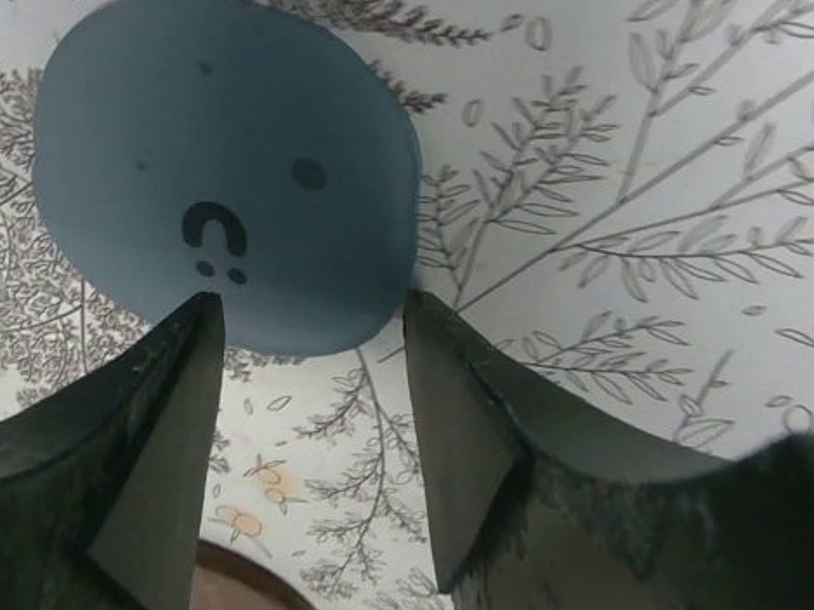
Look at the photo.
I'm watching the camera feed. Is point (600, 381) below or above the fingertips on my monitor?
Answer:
below
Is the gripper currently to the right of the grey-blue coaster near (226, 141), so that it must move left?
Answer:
yes
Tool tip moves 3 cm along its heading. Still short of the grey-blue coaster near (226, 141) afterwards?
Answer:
no
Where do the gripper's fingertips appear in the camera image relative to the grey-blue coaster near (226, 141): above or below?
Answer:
below
